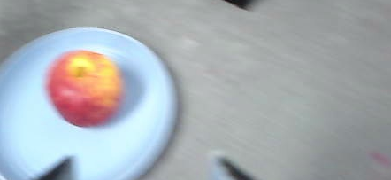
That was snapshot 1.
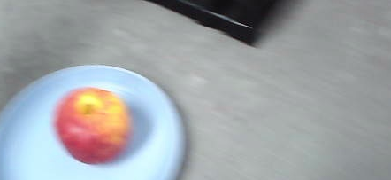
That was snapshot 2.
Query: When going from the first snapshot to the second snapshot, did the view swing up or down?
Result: Up.
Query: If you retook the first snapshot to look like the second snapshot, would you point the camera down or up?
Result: Up.
